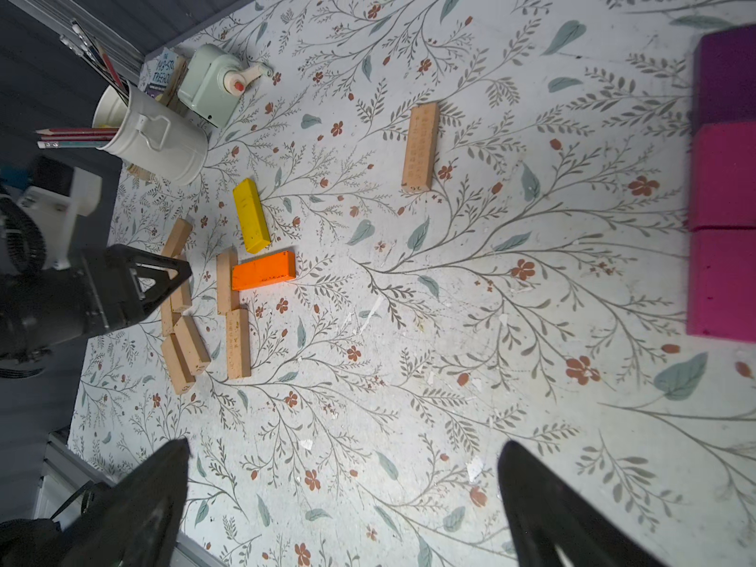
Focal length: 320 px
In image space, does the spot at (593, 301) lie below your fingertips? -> no
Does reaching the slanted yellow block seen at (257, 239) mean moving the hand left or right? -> left
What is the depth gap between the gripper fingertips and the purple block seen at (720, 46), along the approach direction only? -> 0.183 m
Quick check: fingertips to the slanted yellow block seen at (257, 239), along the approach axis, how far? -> 0.300 m
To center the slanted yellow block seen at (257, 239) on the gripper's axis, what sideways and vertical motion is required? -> left by 0.109 m, then down by 0.045 m
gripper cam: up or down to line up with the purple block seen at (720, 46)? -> up
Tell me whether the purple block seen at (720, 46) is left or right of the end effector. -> right
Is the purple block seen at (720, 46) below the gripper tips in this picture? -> no
